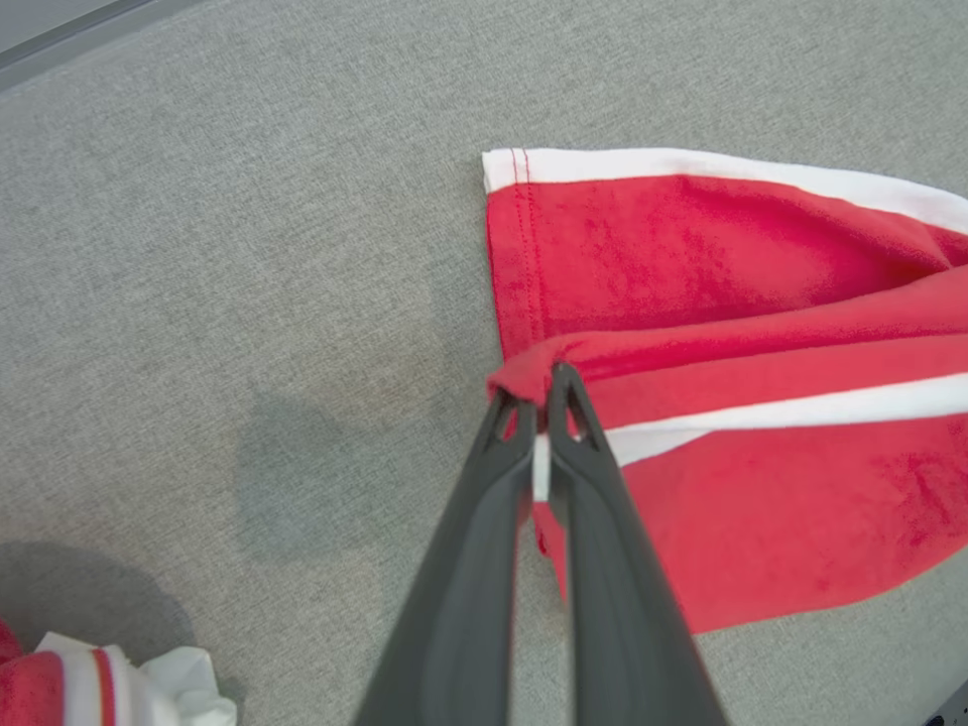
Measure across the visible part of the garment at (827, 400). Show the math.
Actual size: about 20.2 cm
Edge pixels: (827, 169), (827, 606)
Apparent size = 606 - 169 = 437 px
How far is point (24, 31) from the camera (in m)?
0.17
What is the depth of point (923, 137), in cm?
24.6
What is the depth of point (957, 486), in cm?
23.3
